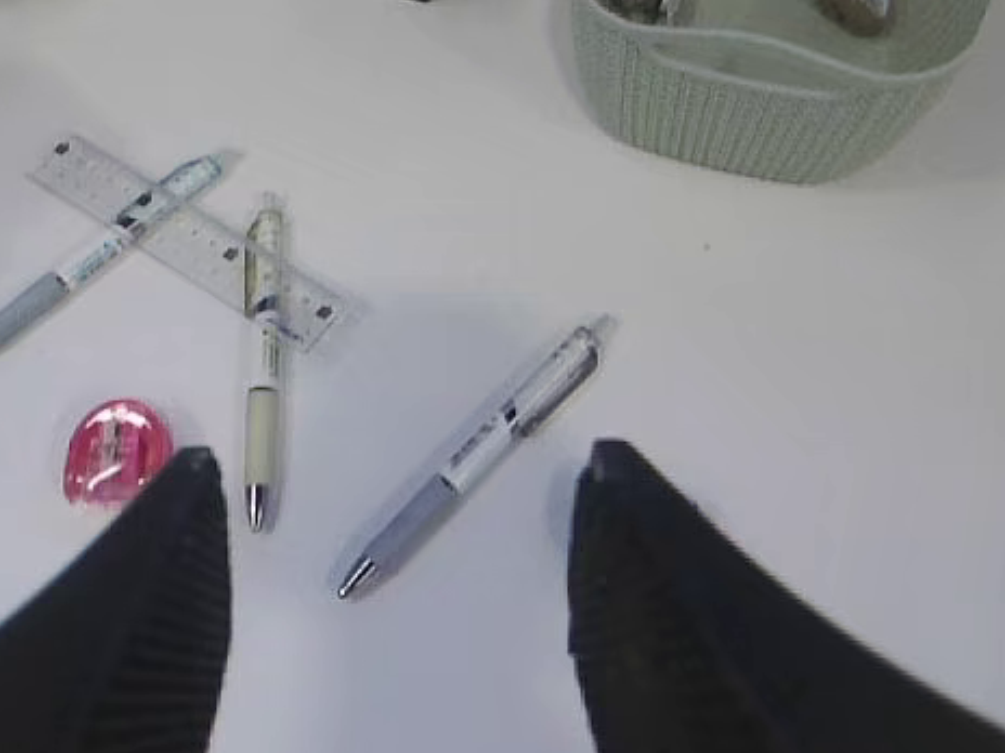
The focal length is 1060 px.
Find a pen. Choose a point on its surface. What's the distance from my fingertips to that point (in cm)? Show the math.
Where the fingertips would meet: at (391, 473), depth ≈ 12.1 cm
Pen: at (497, 431), depth ≈ 39.9 cm
Forward = object depth - fingertip depth = 39.9 - 12.1 = 27.8 cm
Right of the fingertips ≈ 3.7 cm
Down from the fingertips ≈ 4.3 cm
Distance = √(forward² + right² + down²) = √(27.8² + 3.7² + 4.3²) = 28.4 cm
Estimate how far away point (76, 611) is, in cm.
8.2
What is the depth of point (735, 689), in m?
0.073
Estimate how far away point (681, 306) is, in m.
0.429
